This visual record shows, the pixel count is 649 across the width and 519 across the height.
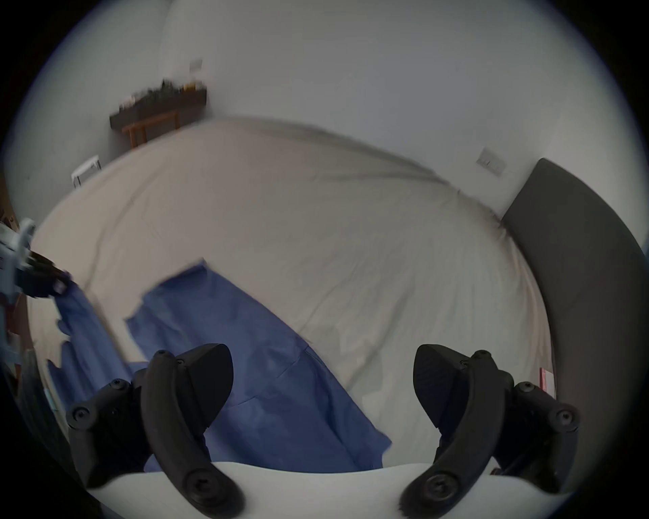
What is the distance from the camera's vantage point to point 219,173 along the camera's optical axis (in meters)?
0.45

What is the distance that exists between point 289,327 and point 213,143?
2.593ft

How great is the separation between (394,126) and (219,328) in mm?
1108

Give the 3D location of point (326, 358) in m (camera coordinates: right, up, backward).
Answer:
(0.003, -0.121, -0.217)

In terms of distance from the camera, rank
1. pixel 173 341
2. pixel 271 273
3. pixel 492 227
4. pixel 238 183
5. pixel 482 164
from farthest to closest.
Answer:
pixel 482 164 → pixel 492 227 → pixel 238 183 → pixel 271 273 → pixel 173 341

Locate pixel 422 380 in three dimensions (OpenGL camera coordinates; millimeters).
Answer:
(51, -63, -79)

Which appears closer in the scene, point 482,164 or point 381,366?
point 381,366

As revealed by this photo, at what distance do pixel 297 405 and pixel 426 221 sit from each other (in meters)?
0.53

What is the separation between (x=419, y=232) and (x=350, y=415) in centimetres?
42.2

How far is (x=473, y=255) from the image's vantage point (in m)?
0.45

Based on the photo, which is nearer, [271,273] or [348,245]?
[271,273]

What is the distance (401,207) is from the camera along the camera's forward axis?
0.50m

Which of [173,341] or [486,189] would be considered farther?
[486,189]

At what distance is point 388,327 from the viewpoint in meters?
0.26

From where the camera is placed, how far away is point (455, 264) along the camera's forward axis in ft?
1.30

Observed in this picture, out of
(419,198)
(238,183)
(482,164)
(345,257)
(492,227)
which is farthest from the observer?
(482,164)

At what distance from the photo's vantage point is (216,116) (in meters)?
1.07

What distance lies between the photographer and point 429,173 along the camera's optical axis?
2.777ft

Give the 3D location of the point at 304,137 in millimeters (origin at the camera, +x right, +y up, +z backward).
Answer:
(-96, 580, -783)

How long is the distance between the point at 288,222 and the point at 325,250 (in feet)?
0.32

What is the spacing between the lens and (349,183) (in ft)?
1.74

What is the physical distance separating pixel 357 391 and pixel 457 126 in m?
1.15

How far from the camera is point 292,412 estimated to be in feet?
0.54
